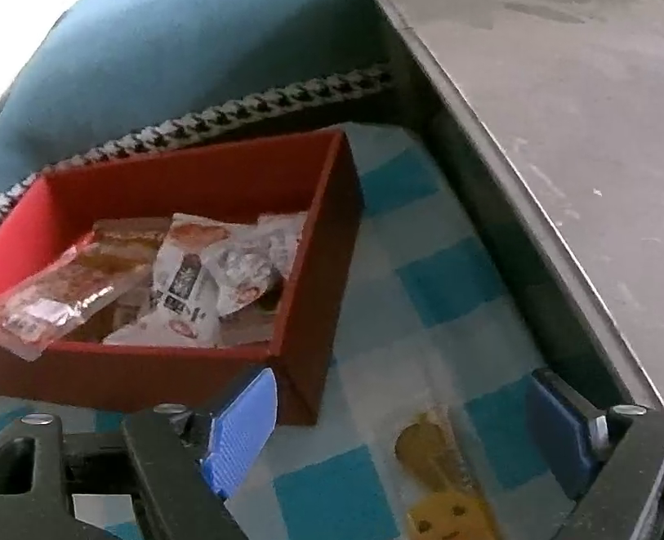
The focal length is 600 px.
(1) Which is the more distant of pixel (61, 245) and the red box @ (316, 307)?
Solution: The farther one is pixel (61, 245).
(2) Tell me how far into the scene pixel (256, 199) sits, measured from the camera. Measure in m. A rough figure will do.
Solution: About 0.45 metres from the camera.
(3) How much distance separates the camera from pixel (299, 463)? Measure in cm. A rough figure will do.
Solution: About 32 centimetres from the camera.
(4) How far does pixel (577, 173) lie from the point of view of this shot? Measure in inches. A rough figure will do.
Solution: That's 8 inches.
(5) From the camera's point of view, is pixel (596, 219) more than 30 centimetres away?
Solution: no
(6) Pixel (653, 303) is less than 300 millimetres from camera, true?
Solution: yes
